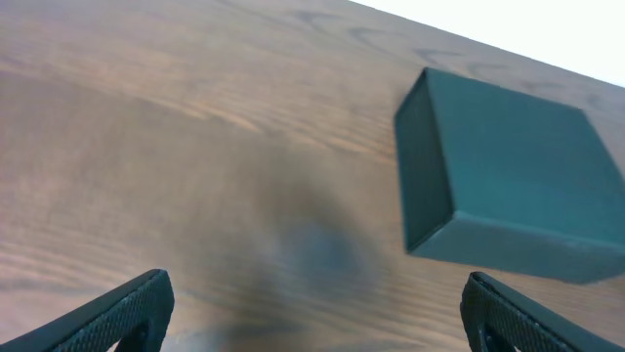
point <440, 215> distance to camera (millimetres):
252
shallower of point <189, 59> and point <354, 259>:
point <354, 259>
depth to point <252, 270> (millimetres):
258
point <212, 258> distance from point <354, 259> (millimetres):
121
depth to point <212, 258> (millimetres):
255
